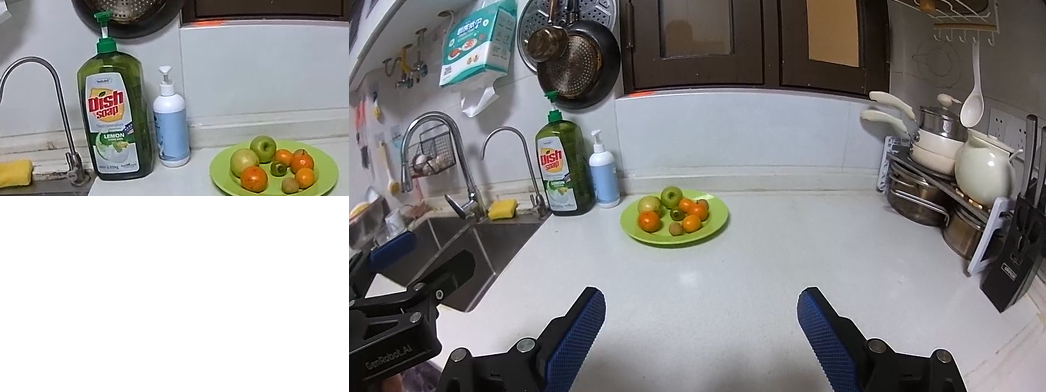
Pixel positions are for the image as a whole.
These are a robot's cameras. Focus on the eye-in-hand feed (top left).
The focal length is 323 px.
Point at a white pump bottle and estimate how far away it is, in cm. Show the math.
Pixel: (171, 125)
Edge pixels: (153, 118), (187, 114)
Span in pixels = √((187 − 153)² + (118 − 114)²) = 34 px
Physical span ≈ 6.0 cm
Distance from the camera = focal length × physical span ÷ span in pixels = 323 × 6.0 ÷ 34 = 57.0 cm
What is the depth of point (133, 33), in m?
0.57
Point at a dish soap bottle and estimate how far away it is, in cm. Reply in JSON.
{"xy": [117, 123], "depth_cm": 51.9}
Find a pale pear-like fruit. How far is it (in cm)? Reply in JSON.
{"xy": [243, 161], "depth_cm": 52.9}
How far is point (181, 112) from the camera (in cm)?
57.0
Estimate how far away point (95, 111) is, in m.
0.51
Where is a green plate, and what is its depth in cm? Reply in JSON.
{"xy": [321, 188], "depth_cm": 48.3}
